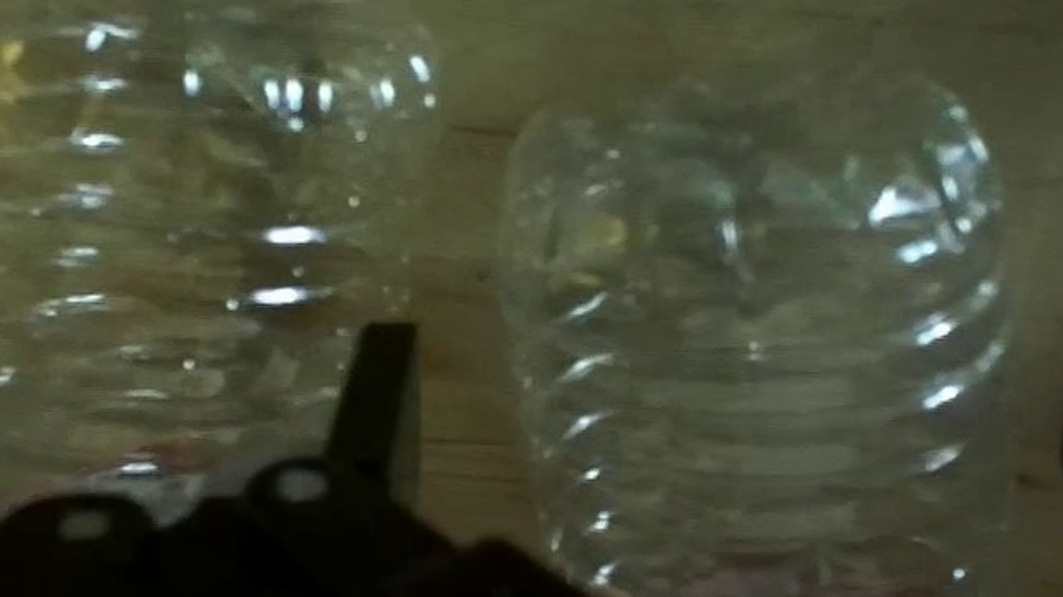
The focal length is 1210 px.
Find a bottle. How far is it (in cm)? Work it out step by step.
Location: (756, 308)
Edge pixels: (514, 369), (1005, 345)
Size in the image = √((1005 − 514)² + (369 − 345)²) = 492 px
Real size ≈ 8.1 cm
Distance from the camera = focal length × real size / size in the image = 1210 × 8.1 / 492 = 19.9 cm
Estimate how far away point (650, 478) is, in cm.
21.6
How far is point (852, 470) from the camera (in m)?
0.210
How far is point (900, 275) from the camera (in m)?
0.195
